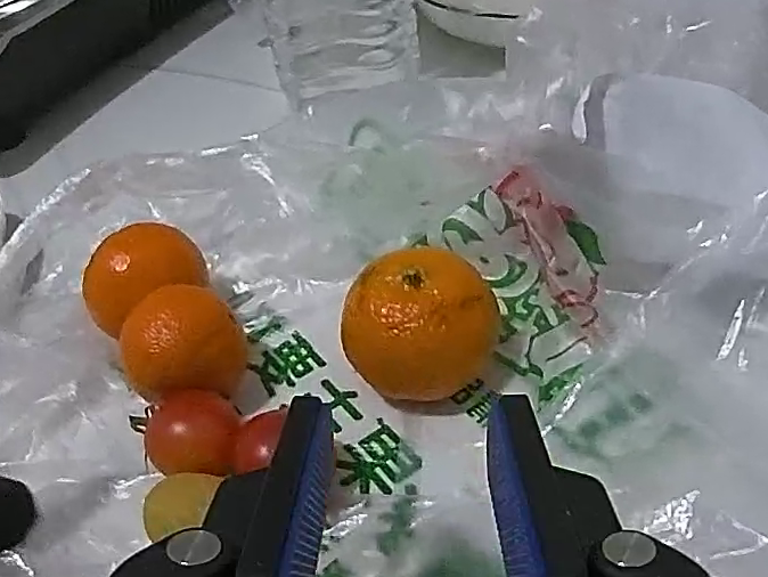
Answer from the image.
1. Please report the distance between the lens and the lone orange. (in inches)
About 7.2 in from the camera.
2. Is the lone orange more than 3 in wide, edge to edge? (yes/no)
No
